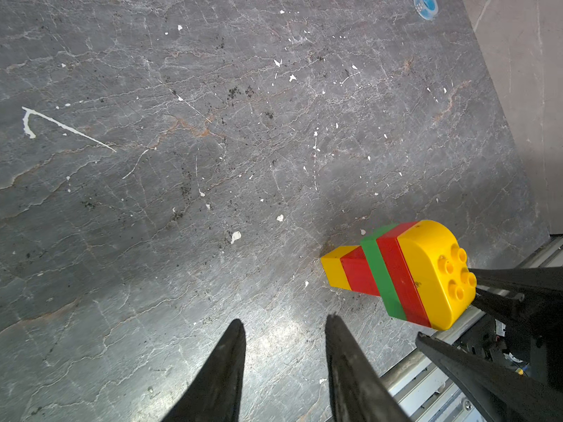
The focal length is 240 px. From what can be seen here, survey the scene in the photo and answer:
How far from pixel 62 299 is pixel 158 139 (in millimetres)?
140

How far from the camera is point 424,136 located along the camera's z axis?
374mm

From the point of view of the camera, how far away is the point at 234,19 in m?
0.27

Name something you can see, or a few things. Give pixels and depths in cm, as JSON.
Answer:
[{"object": "table", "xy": [168, 145], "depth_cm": 22.6}]

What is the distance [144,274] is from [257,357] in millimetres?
124

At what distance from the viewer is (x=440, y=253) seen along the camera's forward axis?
0.15 m

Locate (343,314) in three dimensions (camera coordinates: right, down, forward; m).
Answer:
(0.070, 0.108, 0.268)

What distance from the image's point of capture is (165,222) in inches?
8.47

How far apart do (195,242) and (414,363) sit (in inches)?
11.60

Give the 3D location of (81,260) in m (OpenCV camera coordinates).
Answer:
(-0.156, 0.035, 0.189)

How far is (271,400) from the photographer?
0.23m

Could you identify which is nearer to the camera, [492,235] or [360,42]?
[360,42]

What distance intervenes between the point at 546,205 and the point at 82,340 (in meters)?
0.79

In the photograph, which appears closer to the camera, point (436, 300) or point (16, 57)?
point (436, 300)

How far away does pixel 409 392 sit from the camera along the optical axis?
0.935 ft

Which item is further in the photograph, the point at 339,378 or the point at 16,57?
the point at 16,57

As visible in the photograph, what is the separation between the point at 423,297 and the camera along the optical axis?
0.529 ft

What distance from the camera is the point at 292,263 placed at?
0.26 metres
